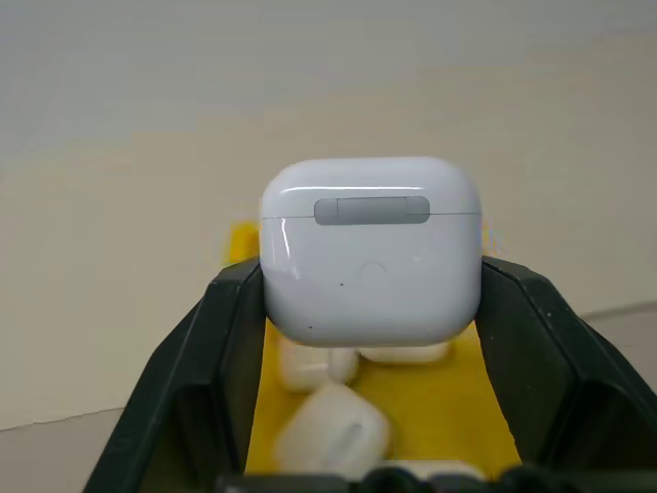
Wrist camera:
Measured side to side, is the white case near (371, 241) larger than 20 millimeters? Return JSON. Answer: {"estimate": true}
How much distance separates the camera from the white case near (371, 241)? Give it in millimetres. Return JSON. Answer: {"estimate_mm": 87}
